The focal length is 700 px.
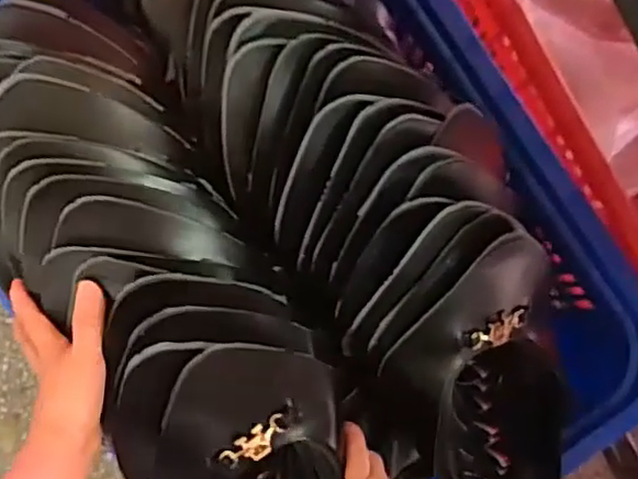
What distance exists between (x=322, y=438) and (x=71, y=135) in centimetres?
27.6

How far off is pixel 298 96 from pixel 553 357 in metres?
0.293

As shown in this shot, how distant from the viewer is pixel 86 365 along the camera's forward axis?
1.379 feet

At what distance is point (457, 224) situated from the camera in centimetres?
47.3

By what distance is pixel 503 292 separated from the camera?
0.526 metres

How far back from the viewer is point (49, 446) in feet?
1.295

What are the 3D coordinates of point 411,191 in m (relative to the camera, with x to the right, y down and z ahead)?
(0.062, -0.031, 0.477)

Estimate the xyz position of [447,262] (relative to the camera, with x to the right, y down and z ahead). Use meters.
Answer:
(0.088, 0.017, 0.481)

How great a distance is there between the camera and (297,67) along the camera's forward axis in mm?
470

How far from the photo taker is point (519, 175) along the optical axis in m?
0.643

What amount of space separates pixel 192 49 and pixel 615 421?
0.475 meters

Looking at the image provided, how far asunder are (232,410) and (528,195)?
1.161ft

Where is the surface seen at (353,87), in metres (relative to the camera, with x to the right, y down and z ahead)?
(0.023, -0.102, 0.479)

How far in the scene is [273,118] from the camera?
485 mm

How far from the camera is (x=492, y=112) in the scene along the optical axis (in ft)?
2.083

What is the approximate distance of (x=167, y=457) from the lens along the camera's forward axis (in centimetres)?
43.6

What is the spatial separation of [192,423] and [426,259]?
190 millimetres

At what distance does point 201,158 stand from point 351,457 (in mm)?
245
